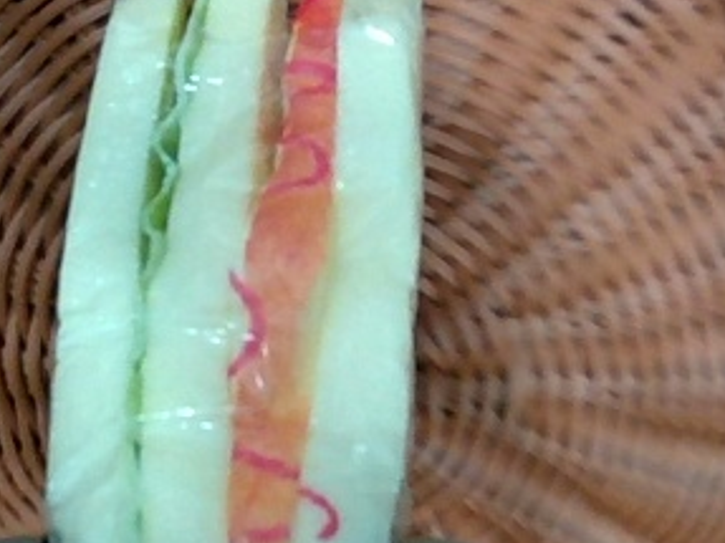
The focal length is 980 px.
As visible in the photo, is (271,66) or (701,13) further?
(701,13)

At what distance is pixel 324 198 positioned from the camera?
0.136 m

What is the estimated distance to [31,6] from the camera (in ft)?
0.640

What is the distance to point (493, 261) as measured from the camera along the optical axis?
21.0cm

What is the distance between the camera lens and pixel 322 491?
0.125 m

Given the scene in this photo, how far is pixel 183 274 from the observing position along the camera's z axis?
0.132 metres

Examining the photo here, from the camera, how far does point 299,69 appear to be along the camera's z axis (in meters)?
0.143

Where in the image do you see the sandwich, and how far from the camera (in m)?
[246,369], 0.128 m

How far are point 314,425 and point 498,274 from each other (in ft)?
0.306

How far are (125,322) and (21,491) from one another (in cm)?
11.8

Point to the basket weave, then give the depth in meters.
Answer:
[713,66], 0.195 meters

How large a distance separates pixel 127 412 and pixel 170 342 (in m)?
0.011

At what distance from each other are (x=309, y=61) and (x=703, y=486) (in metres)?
0.141

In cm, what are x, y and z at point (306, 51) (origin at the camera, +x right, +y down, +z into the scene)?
(-0.8, -3.3, 14.4)

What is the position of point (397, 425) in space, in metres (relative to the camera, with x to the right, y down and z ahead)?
(0.004, 0.019, 0.128)

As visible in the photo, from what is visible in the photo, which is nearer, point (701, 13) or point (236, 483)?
point (236, 483)

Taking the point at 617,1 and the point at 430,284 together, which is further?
the point at 430,284

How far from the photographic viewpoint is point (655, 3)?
192 millimetres

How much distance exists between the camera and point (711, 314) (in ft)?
0.697
